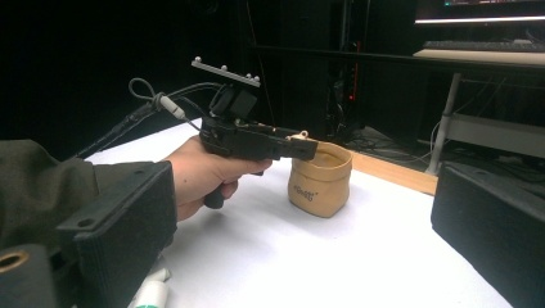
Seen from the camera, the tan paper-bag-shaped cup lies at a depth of 34.5 centimeters.
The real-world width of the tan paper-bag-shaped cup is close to 7.5 centimeters.
